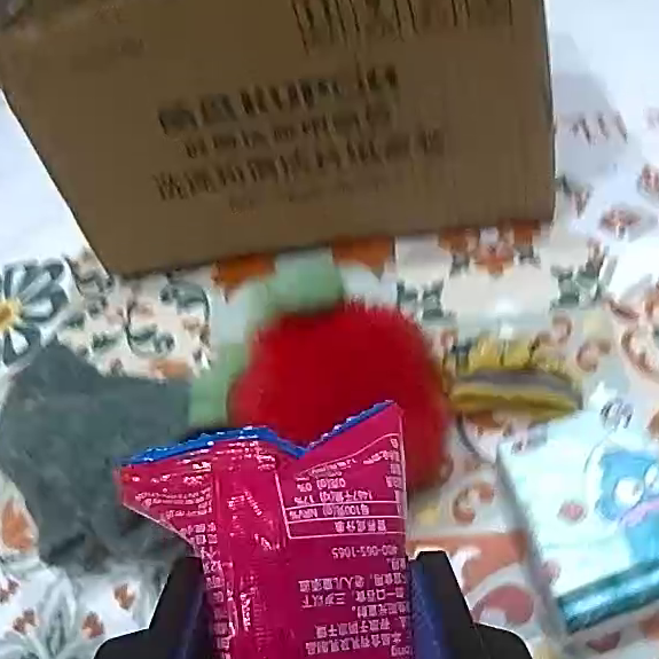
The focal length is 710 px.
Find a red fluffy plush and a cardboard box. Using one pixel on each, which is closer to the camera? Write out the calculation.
Red fluffy plush: at (343, 360), depth ≈ 23.0 cm
Cardboard box: at (311, 60), depth ≈ 25.7 cm
Comparison: 23.0 < 25.7
Answer: red fluffy plush
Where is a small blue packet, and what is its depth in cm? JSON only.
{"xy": [617, 546], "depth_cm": 19.9}
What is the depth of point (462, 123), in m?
0.276
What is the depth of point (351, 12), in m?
0.239
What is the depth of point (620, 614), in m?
0.191
